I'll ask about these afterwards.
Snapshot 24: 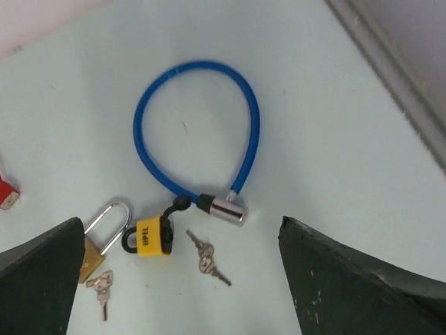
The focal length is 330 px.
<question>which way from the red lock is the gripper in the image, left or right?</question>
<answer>Right.</answer>
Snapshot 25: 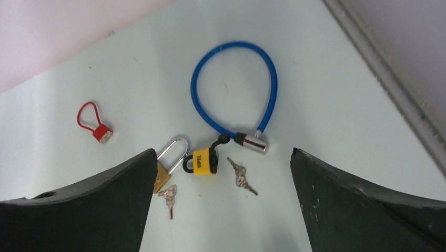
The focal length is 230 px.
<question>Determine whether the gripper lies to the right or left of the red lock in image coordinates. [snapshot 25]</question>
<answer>Right.</answer>
